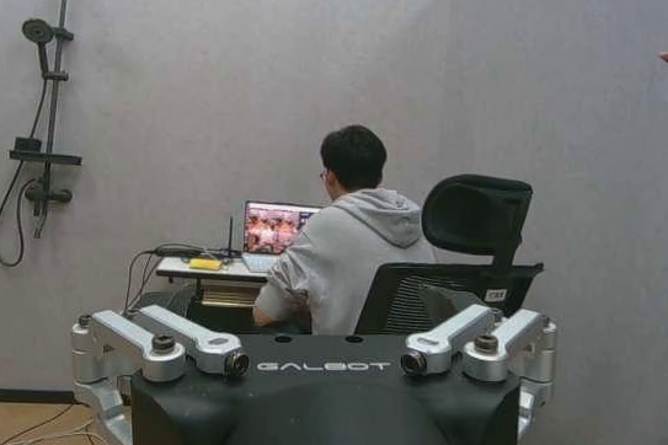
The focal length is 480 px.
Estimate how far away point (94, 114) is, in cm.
214.2
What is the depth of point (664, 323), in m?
1.110
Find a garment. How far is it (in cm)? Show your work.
Location: (369, 229)
Edges: (280, 320), (414, 203)
Apparent size = sqrt((414 - 280)^2 + (320 - 203)^2) = 178 px
Physical size: about 48.1 cm
Distance = focal length * physical size / apparent size = 480 * 48.1 / 178 = 129.7 cm
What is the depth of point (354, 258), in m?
1.196
